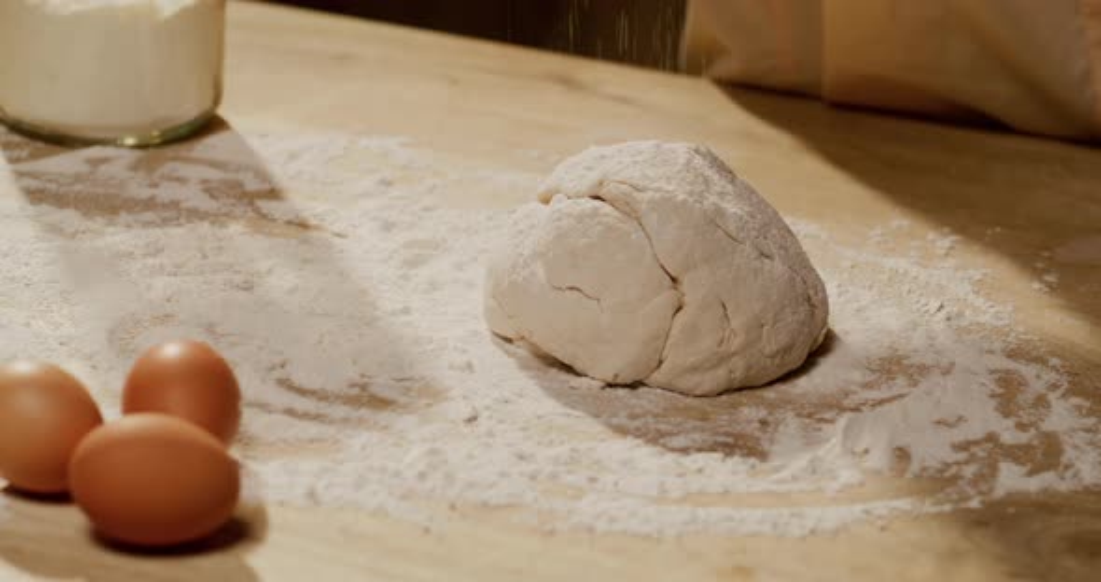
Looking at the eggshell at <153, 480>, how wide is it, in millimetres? 44
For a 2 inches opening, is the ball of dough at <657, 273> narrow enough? no
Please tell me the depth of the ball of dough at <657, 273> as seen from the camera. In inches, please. 35.2
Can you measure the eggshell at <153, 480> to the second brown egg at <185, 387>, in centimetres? 6.3
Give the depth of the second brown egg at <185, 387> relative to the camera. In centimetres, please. 79.9
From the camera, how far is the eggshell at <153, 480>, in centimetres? 74.2
